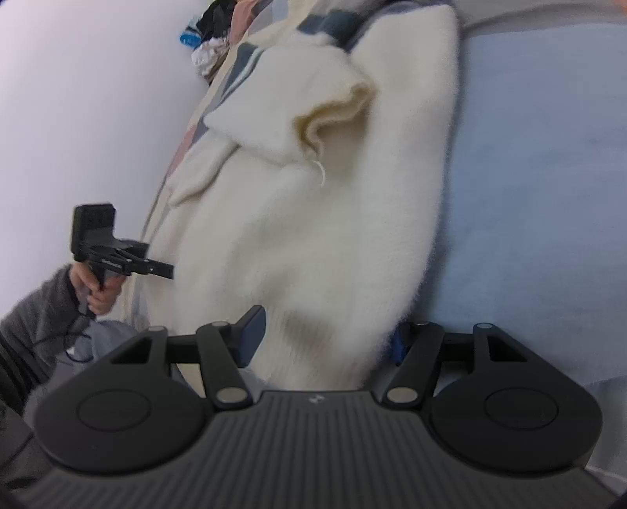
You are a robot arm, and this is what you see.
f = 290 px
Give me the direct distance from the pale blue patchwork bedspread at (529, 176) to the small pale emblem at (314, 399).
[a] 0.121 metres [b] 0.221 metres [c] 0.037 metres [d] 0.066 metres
a
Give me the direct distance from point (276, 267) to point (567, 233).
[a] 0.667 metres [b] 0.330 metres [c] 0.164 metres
c
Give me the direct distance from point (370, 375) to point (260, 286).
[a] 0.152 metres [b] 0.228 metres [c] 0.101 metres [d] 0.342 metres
c
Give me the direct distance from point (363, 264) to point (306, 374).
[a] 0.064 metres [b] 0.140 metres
a
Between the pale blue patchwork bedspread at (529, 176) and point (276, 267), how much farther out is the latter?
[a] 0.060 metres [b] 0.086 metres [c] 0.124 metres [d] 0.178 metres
b
